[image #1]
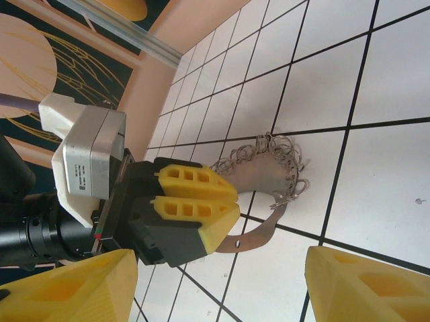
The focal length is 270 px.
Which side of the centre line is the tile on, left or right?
right
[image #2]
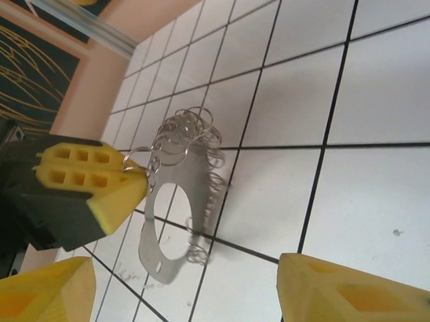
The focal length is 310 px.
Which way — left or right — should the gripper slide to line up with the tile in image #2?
right
